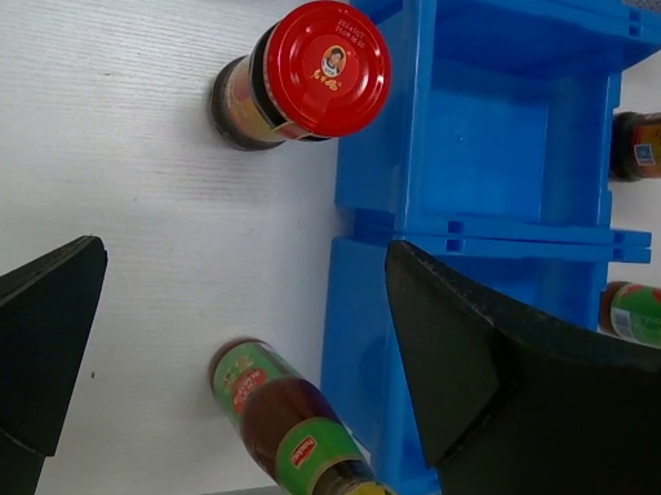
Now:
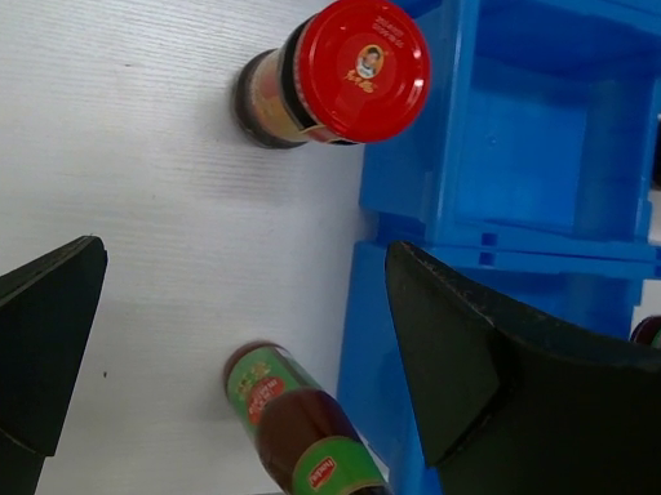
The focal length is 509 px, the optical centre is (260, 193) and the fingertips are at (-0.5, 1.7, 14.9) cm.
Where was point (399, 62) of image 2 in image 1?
[361, 61]
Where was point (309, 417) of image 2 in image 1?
[290, 402]
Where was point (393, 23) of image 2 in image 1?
[353, 25]
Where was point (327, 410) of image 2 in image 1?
[308, 395]
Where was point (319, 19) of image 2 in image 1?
[285, 23]
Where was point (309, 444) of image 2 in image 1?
[290, 427]
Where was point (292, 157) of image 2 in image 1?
[268, 159]
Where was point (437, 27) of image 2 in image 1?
[398, 30]
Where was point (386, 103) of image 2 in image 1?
[351, 99]
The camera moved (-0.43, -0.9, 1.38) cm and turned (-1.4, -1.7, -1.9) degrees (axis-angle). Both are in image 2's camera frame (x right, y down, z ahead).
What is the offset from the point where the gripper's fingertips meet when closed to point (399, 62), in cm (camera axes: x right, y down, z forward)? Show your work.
Match in image 1: (361, 61)
Lens distortion: small
With the camera's turn undone = (361, 61) rotated by (1.4, 1.7, 1.9) degrees = (382, 50)
Shift in x = 382 - 399 = -17 px
Pixels from centre = 382 - 260 = 122 px
Depth = (focal length * move right - pixels from centre * move ahead) / shift = (509 * (-0.43) - 122 * 1.38) / (-17) = (-218.87 - 168.36) / (-17) = -387.23 / (-17) = 22.8 cm
Right of the camera = (x - centre x) * depth / focal length = (399 - 260) * 22.8 / 509 = 6.2 cm
Down from the camera = (y - centre y) * depth / focal length = (62 - 193) * 22.8 / 509 = -5.9 cm
From the fingertips = (right, down, depth) - fingertips = (6.2, -5.9, 22.8) - (-0.5, 1.7, 14.9) = (6.7, -7.6, 7.9) cm
If I closed now, would that point be between the fingertips? no
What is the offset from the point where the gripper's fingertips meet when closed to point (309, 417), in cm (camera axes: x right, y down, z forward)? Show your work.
Match in image 1: (290, 402)
Lens distortion: small
With the camera's turn undone = (290, 402) rotated by (1.4, 1.7, 1.9) degrees = (298, 389)
Shift in y = 389 - 417 = -28 px
Pixels from centre = 389 - 193 = 196 px
Depth = (focal length * move down - pixels from centre * move ahead) / shift = (509 * (-0.9) - 196 * 1.38) / (-28) = (-458.1 - 270.48) / (-28) = -728.58 / (-28) = 26.0 cm
Right of the camera = (x - centre x) * depth / focal length = (309 - 260) * 26.0 / 509 = 2.5 cm
Down from the camera = (y - centre y) * depth / focal length = (417 - 193) * 26.0 / 509 = 11.4 cm
From the fingertips = (right, down, depth) - fingertips = (2.5, 11.4, 26.0) - (-0.5, 1.7, 14.9) = (3.0, 9.7, 11.1) cm
If I closed now, would that point be between the fingertips? no
